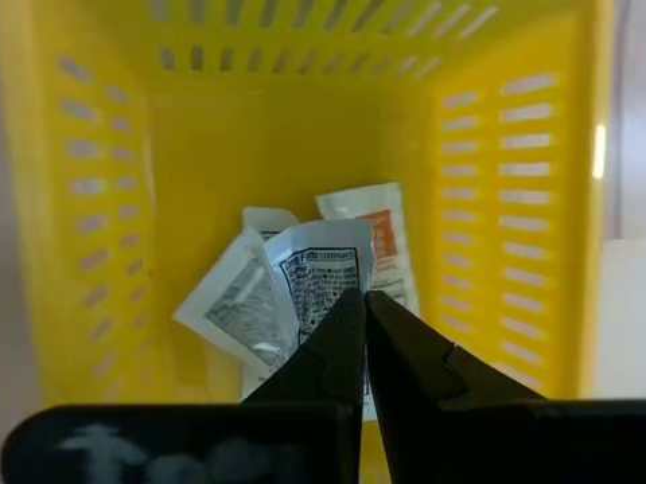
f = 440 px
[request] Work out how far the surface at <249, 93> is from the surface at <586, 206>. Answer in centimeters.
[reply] 9.1 cm
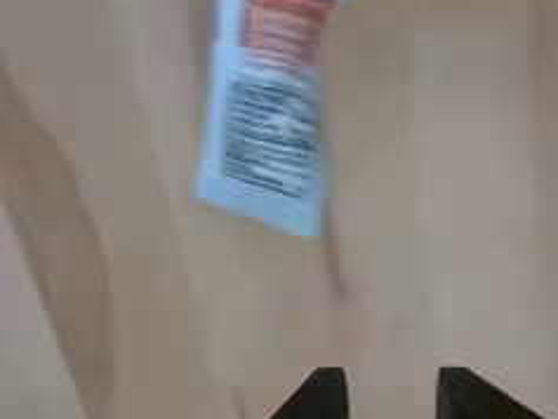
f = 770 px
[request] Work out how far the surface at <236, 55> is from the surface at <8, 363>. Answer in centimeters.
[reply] 11.6 cm
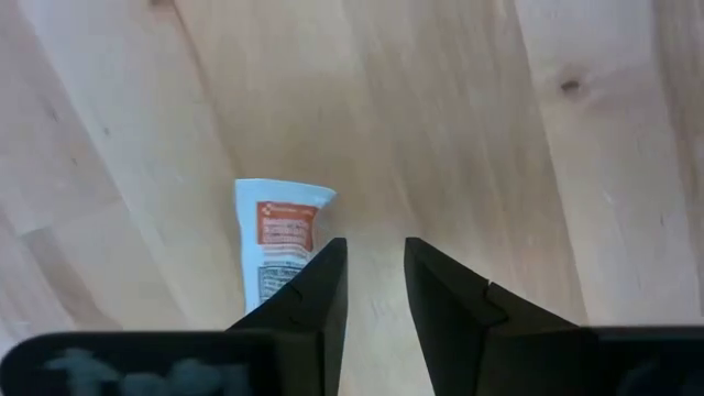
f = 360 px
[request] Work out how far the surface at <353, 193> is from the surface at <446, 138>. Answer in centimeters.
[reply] 3.2 cm
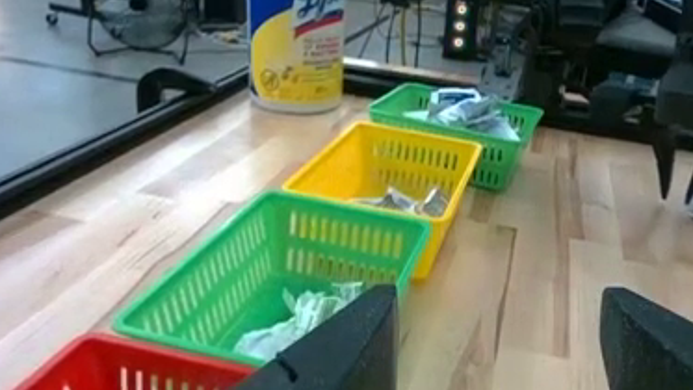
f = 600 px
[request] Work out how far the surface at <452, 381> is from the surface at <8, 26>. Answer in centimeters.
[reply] 390.6 cm
